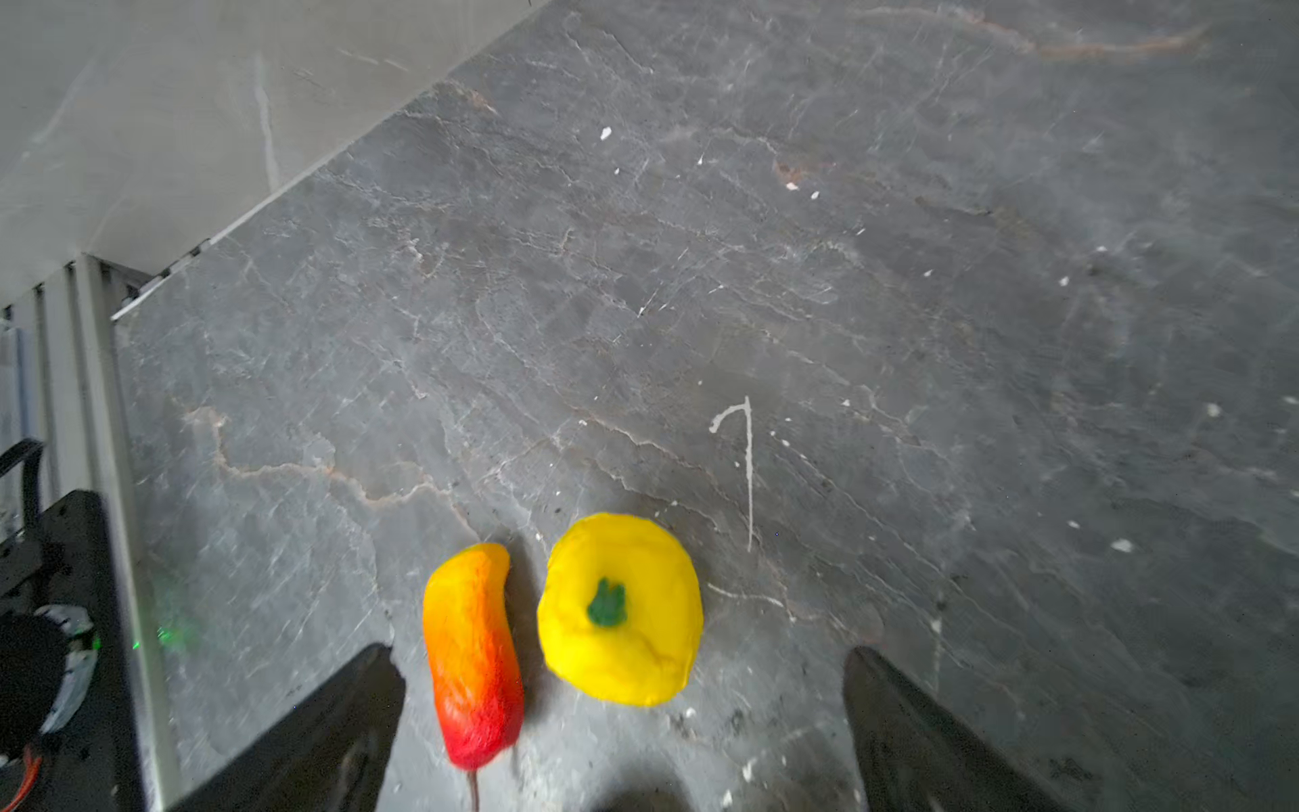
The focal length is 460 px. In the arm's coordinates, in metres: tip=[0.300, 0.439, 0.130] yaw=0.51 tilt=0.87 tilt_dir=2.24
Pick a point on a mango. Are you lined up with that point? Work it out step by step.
Mango: at (474, 653)
Going straight down, the gripper lands at: (658, 640)
Gap right in the image ≈ -0.079 m
Gap up in the image ≈ -0.008 m
Image right, in the arm's axes = (cos(yaw), sin(yaw)) = (cos(0.51), sin(0.51)) = (0.873, 0.488)
Image up, in the arm's axes = (-sin(yaw), cos(yaw)) = (-0.488, 0.873)
Move = gap right × image right + gap up × image up = -0.079 × (0.873, 0.488) + (-0.008) × (-0.488, 0.873) = (-0.065, -0.046) m
Goal = tip + move = (0.300, 0.439) + (-0.065, -0.046) = (0.235, 0.393) m
Distance to move = √((-0.065)² + (-0.046)²) = 0.080 m
Lined up (within 0.02 m)? 0.080 ≥ 0.02, so no
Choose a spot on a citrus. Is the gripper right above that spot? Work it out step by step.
Citrus: at (623, 607)
Going straight down, the gripper lands at: (658, 640)
Gap right in the image ≈ -0.011 m
Gap up in the image ≈ 0.009 m
Image right, in the arm's axes = (cos(yaw), sin(yaw)) = (cos(0.51), sin(0.51)) = (0.873, 0.488)
Image up, in the arm's axes = (-sin(yaw), cos(yaw)) = (-0.488, 0.873)
Move = gap right × image right + gap up × image up = -0.011 × (0.873, 0.488) + 0.009 × (-0.488, 0.873) = (-0.014, 0.002) m
Goal = tip + move = (0.300, 0.439) + (-0.014, 0.002) = (0.286, 0.441) m
Distance to move = √((-0.014)² + 0.002²) = 0.014 m
Lined up (within 0.02 m)? 0.014 < 0.02, so yes
